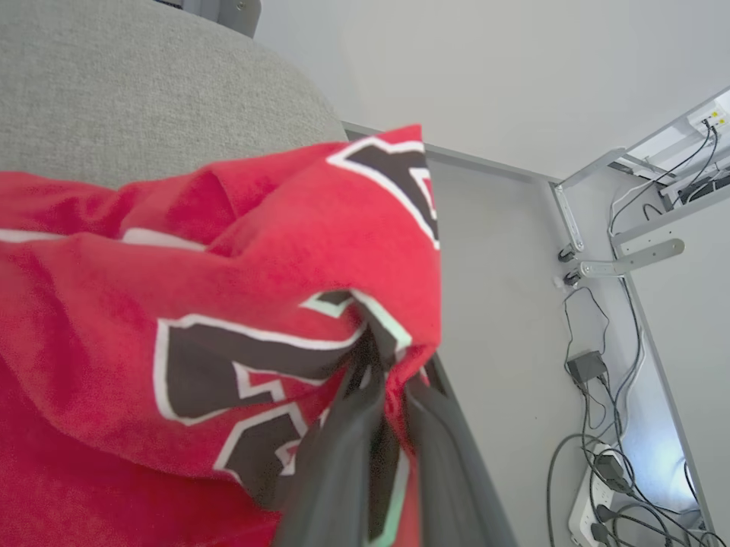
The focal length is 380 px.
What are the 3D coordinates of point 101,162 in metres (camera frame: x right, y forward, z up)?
(-0.143, 0.209, 0.061)

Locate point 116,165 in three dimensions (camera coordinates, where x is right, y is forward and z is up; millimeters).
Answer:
(-138, 213, 60)

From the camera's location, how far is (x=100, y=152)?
21.1 cm

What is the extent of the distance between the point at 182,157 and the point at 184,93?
0.06m

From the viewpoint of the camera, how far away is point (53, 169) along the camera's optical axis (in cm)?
19.5

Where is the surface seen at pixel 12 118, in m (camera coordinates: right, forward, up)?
(-0.182, 0.195, 0.080)

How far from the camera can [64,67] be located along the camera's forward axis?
0.22 meters

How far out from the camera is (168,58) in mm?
267

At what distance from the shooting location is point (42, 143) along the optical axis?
19.7cm

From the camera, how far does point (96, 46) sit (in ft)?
0.79

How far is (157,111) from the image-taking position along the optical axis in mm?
244

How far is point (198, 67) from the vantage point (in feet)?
0.92

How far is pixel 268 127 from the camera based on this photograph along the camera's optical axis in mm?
288
